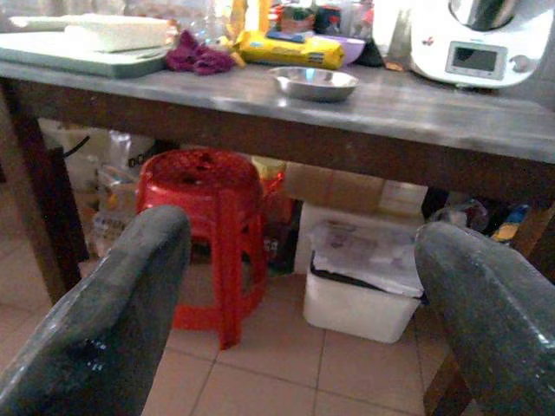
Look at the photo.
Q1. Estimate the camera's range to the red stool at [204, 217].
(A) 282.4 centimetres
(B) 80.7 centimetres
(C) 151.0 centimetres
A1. B

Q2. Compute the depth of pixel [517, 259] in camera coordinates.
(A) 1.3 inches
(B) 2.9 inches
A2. B

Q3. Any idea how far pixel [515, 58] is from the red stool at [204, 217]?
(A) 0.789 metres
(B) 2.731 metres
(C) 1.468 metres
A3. A

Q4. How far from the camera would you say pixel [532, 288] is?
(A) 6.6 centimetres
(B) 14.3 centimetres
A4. A

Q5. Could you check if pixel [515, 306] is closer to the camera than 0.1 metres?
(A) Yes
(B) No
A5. A

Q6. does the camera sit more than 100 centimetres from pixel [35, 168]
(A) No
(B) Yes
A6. A

